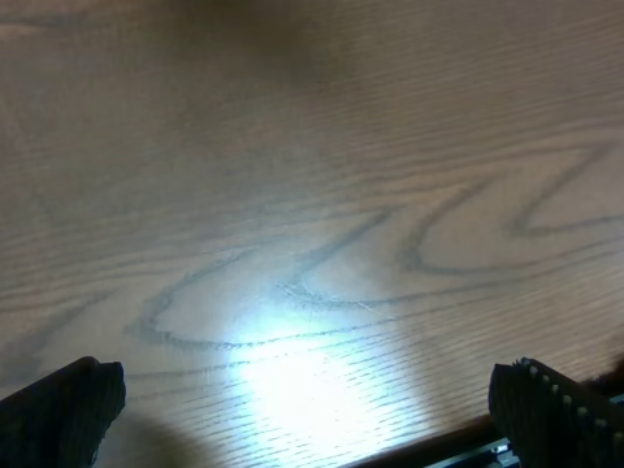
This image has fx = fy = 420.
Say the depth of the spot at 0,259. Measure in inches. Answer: Around 11.4 in.
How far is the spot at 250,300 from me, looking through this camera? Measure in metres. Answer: Around 0.320 m.
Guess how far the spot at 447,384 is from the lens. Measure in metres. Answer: Around 0.355 m.
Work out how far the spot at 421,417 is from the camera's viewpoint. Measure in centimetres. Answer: Around 35.5 cm.
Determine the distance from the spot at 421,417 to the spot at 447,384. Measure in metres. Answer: Around 0.036 m.
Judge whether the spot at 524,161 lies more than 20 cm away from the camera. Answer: Yep.
